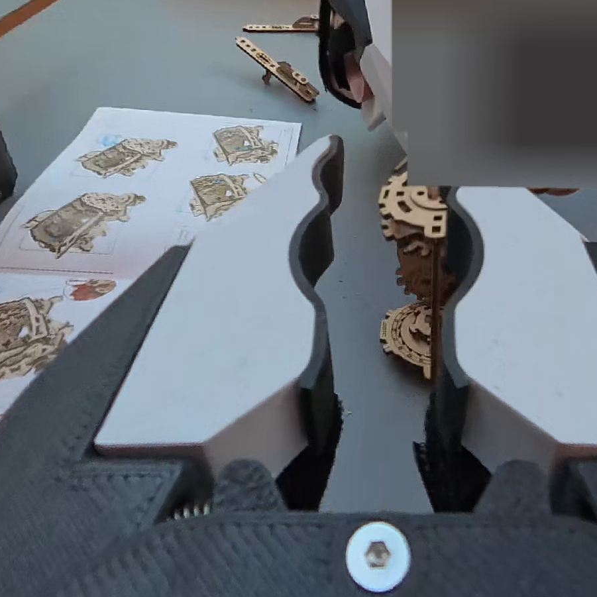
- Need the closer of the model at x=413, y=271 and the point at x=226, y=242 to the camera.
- The point at x=226, y=242.
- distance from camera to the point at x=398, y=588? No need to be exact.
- 5 centimeters.
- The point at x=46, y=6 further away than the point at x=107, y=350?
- Yes.
